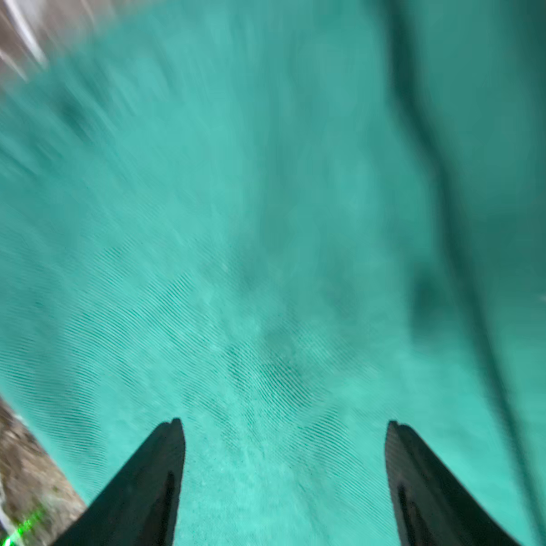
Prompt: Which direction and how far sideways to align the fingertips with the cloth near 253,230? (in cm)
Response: Estimate: 1.5 cm to the left.

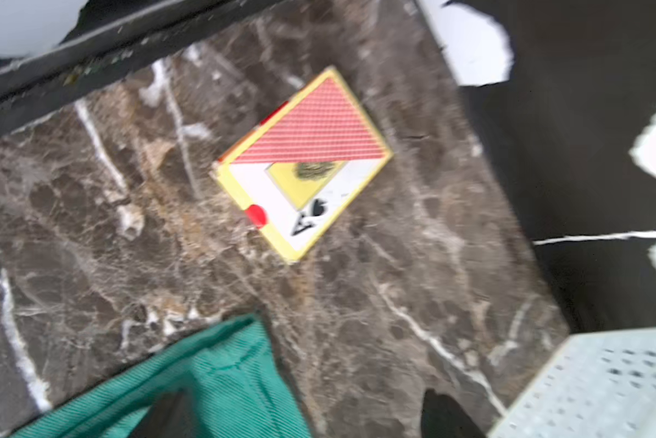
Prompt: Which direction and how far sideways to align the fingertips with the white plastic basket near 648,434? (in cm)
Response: Estimate: 16.7 cm to the right.

